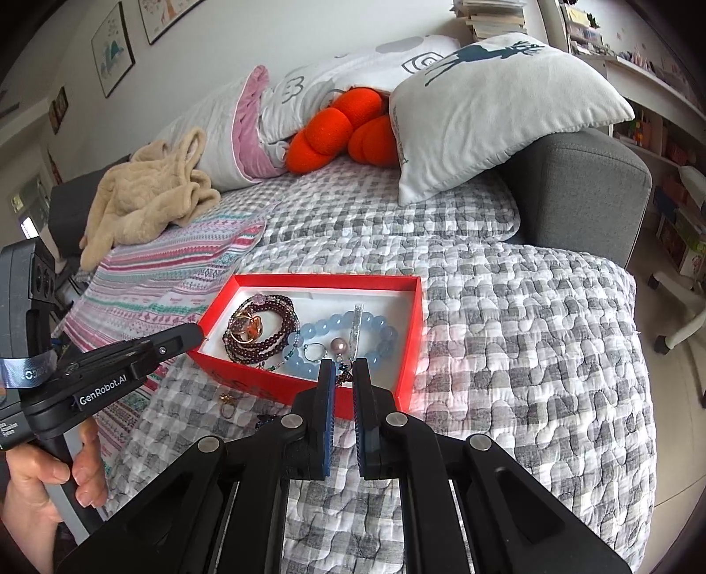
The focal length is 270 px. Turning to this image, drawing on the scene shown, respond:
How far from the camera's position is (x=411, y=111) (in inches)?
13.64

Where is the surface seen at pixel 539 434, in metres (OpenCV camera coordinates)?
(0.133, 0.093, 0.132)

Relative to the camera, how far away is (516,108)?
0.725 ft

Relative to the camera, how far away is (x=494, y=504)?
42 mm

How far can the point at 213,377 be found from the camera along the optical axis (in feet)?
0.74

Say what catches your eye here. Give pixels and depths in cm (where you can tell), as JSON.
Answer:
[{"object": "white deer pillow", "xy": [499, 106], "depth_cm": 23.6}, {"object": "gold ring", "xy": [227, 409]}, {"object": "beige blanket", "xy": [150, 198]}, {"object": "red box", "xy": [411, 336], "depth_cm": 15.5}, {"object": "dark red bead bracelet", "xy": [265, 340]}, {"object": "pale blue bead bracelet", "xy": [322, 329]}]

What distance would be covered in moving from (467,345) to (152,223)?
898 mm

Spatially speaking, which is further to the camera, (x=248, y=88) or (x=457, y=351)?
(x=248, y=88)

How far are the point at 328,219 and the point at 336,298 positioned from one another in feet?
0.84

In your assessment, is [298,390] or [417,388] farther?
[417,388]

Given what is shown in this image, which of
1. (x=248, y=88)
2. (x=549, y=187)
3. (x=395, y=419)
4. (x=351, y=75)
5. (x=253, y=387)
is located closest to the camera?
(x=395, y=419)

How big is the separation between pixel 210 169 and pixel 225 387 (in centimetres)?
80.4

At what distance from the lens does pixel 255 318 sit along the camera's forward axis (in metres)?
0.22

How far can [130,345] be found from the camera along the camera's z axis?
12.8 cm

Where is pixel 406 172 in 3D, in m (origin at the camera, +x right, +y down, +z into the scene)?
(0.092, -0.190, 0.372)

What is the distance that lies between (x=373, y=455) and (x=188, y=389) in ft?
0.80

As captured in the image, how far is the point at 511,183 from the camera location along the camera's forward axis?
36.6 cm

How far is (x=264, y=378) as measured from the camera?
169mm
